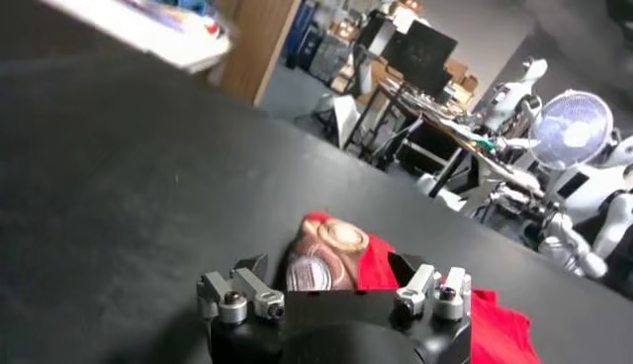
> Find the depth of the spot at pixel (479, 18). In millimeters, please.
Approx. 6241 mm
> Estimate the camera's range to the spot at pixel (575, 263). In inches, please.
Approx. 63 in
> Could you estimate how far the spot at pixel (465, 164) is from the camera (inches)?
Approx. 123 in
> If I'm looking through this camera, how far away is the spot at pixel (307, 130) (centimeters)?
Approx. 326 cm
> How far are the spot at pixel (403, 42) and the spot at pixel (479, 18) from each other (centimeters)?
Approx. 542 cm
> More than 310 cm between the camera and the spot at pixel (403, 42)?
No
